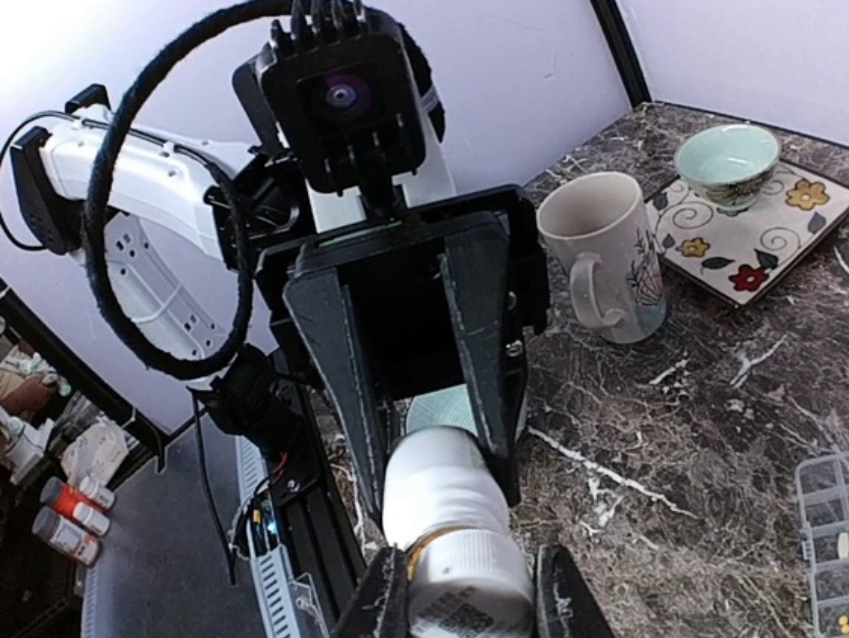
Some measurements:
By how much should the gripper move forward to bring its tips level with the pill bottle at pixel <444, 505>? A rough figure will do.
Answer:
About 1 centimetre.
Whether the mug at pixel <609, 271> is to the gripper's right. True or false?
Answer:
true
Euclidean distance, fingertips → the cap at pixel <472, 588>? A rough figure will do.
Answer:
The fingertips are 1 centimetre from the cap at pixel <472, 588>.
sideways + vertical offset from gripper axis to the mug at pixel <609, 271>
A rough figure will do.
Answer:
The alignment correction needed for the mug at pixel <609, 271> in the gripper's frame is 11 centimetres to the right and 6 centimetres down.
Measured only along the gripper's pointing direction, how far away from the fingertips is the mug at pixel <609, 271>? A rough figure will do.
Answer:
31 centimetres from the fingertips.
